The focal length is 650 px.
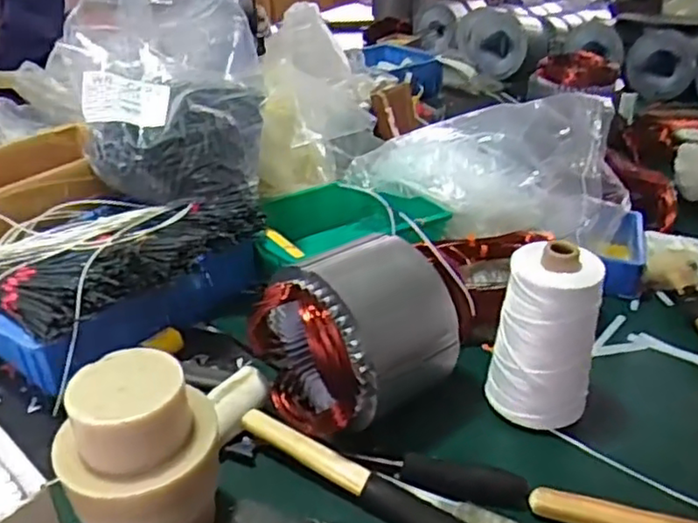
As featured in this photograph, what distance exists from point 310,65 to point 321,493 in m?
0.718

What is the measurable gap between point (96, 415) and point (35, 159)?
1.997ft

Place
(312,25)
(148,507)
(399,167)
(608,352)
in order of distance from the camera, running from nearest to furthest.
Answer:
(148,507)
(608,352)
(399,167)
(312,25)

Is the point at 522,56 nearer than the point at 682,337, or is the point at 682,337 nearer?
the point at 682,337

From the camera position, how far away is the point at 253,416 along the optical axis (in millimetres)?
593

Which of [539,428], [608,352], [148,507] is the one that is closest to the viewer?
[148,507]

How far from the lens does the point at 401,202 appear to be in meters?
0.907

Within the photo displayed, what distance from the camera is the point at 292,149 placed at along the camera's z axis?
95.6cm

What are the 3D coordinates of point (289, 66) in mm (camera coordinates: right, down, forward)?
(-87, -287, 966)

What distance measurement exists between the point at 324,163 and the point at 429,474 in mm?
552

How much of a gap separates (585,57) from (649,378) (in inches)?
30.18

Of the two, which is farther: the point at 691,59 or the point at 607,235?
the point at 691,59

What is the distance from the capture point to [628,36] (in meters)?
1.711

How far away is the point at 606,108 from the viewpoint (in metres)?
0.797

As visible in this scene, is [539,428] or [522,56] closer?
[539,428]

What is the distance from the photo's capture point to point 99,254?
0.664 metres

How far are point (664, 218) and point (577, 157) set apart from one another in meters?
0.226

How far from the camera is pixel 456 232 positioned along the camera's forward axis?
86.4 centimetres

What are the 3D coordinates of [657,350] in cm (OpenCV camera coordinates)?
(34.3, 9.9, 72.7)

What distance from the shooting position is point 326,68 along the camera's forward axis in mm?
1063

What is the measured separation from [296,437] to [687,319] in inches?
18.99

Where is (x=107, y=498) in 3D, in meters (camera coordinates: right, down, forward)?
(-0.159, 0.156, 0.431)

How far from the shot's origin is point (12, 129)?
1.156 m
